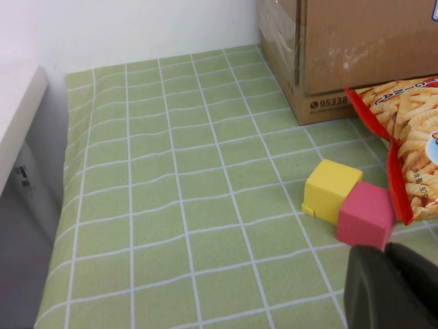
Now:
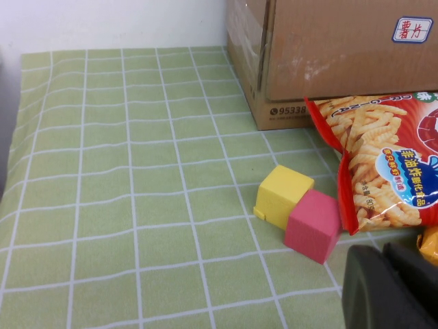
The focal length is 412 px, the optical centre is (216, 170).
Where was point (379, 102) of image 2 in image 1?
[424, 85]
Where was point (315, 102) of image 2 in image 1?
[356, 91]
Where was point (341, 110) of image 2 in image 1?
[385, 96]
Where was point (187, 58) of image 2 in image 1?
[222, 60]
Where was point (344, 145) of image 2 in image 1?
[391, 133]
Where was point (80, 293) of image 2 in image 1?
[141, 299]
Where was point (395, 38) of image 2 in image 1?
[435, 17]
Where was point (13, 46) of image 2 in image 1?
[57, 68]
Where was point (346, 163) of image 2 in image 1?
[395, 151]
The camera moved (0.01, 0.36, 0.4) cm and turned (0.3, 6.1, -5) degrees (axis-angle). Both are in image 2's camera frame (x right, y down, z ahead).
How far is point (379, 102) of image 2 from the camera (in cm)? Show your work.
Match in image 1: (424, 85)
Lens distortion: small
Corrected for the turn = (424, 85) rotated by (-0.3, -6.1, 5) degrees = (378, 107)
Disparity in y = 107 - 102 = 5 px, too small to triangulate
Depth ~ 38.4 cm
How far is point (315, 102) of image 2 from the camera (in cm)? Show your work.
Match in image 1: (356, 91)
Lens distortion: small
Corrected for the turn = (356, 91) rotated by (-0.3, -6.1, 5) degrees = (315, 106)
Disparity in y = 106 - 102 = 4 px, too small to triangulate
Depth ~ 42.5 cm
